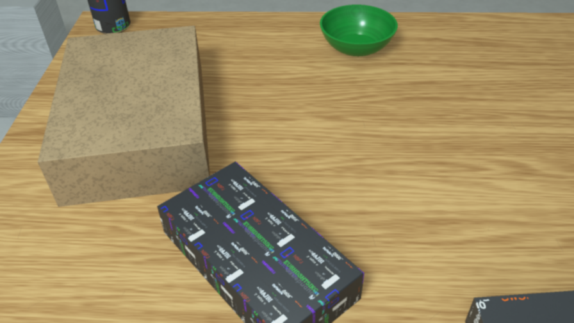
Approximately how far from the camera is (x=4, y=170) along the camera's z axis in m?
0.63

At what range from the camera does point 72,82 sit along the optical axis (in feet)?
2.08

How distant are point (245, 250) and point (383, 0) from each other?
2.51 meters

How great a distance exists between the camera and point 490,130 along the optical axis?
662 mm

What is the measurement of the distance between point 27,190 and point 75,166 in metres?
0.09

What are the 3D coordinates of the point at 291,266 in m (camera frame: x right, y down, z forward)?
(0.004, 0.090, 0.476)

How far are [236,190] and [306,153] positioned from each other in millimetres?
127

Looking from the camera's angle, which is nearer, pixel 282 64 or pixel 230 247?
pixel 230 247

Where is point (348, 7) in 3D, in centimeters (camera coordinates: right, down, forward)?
(9.0, -22.5, 81.1)

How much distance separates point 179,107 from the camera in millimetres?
597

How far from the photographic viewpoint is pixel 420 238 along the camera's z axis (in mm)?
547

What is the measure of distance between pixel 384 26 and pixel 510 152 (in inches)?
10.73

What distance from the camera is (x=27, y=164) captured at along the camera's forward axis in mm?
636

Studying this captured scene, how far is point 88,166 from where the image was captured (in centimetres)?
55.5

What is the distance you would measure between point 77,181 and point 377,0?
96.85 inches

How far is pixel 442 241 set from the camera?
0.54 metres

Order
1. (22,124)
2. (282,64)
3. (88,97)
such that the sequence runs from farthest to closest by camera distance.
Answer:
1. (282,64)
2. (22,124)
3. (88,97)

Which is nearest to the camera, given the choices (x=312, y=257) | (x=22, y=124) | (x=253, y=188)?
(x=312, y=257)

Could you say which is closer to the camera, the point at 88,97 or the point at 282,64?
the point at 88,97

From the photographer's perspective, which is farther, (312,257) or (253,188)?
(253,188)

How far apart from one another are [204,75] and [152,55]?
0.10 m

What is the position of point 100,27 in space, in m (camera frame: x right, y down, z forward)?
(-0.277, -0.200, 0.827)

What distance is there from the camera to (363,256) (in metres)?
0.53
